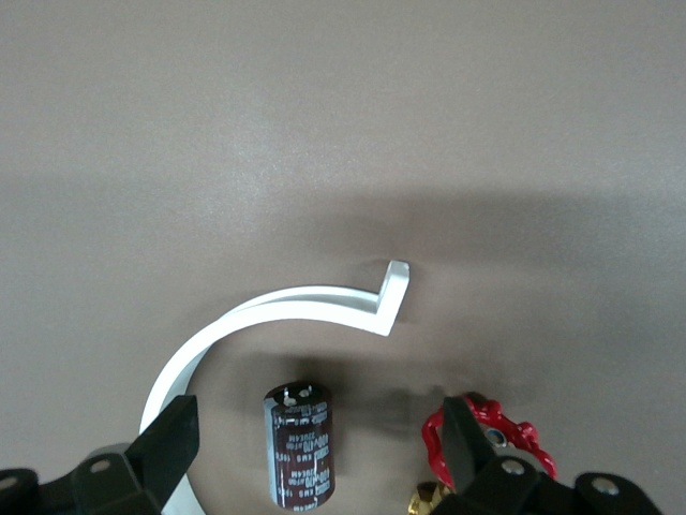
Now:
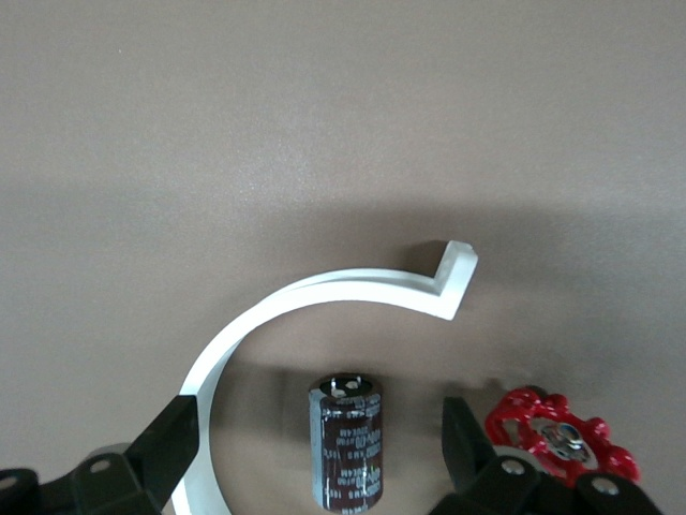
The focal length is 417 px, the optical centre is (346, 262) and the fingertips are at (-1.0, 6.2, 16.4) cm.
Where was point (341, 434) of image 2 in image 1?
[290, 440]
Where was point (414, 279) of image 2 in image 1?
[359, 296]
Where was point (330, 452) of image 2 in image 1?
[281, 455]
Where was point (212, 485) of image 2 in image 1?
[185, 483]
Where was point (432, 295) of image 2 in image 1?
[370, 313]
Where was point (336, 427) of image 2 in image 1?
[285, 433]
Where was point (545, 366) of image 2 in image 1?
[483, 374]
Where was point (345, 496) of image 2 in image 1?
[296, 495]
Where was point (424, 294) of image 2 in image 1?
[364, 312]
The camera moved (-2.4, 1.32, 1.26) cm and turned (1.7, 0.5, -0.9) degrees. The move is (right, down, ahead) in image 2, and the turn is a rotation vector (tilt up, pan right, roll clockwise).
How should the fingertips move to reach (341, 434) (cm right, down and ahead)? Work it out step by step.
In image 1: (290, 440)
Lens distortion: small
Corrected for the turn = (290, 440) rotated by (-1.7, -0.5, 0.9) degrees = (283, 454)
Disparity in x = 283 − 341 = -58 px
Pixels from centre = 283 − 346 = -63 px
Depth = (focal length × move right − pixels from centre × move ahead) ÷ disparity = (417 × (-2.4) − (-63) × 1.26) ÷ (-58) = (-1000.8 − (-79.38)) ÷ (-58) = -921.42 ÷ (-58) = 15.9 cm
Right of the camera = (x − centre x) × depth ÷ focal length = (341 − 346) × 15.9 ÷ 417 = -0.2 cm
Down from the camera = (y − centre y) × depth ÷ focal length = (434 − 262) × 15.9 ÷ 417 = 6.6 cm
Offset = (right, down, depth) − fingertips = (-0.2, 6.6, 15.9) − (-1.0, 6.2, 16.4) = (0.8, 0.4, -0.5) cm
Would the fingertips close on that exact spot? yes
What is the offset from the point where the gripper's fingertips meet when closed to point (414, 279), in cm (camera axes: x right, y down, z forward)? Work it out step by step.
In image 1: (359, 296)
Lens distortion: small
Corrected for the turn = (359, 296) rotated by (-1.7, -0.5, 0.9) degrees = (355, 309)
Disparity in x = 355 − 414 = -59 px
Pixels from centre = 355 − 346 = 9 px
Depth = (focal length × move right − pixels from centre × move ahead) ÷ disparity = (417 × (-2.4) − 9 × 1.26) ÷ (-59) = (-1000.8 − 11.34) ÷ (-59) = -1012.14 ÷ (-59) = 17.2 cm
Right of the camera = (x − centre x) × depth ÷ focal length = (414 − 346) × 17.2 ÷ 417 = 2.8 cm
Down from the camera = (y − centre y) × depth ÷ focal length = (279 − 262) × 17.2 ÷ 417 = 0.7 cm
Offset = (right, down, depth) − fingertips = (2.8, 0.7, 17.2) − (-1.0, 6.2, 16.4) = (3.8, -5.5, 0.8) cm
Would the fingertips close on that exact spot? no
